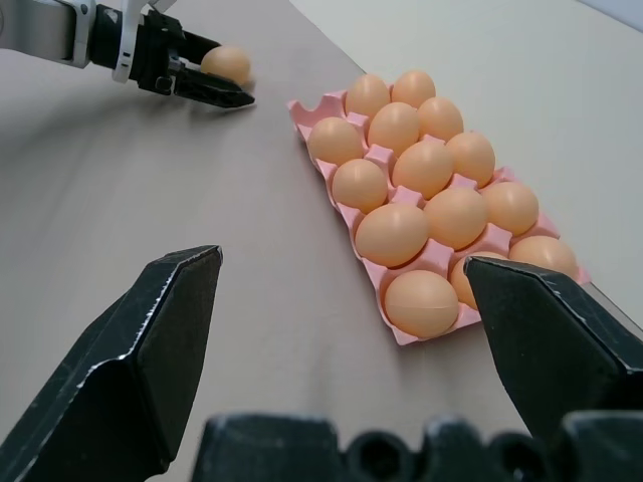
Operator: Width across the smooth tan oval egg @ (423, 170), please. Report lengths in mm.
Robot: 38 millimeters
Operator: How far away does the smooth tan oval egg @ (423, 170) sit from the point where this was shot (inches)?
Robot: 10.8 inches
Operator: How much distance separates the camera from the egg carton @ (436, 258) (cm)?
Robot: 24.2 centimeters
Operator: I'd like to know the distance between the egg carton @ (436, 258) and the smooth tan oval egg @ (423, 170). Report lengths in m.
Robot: 0.068 meters
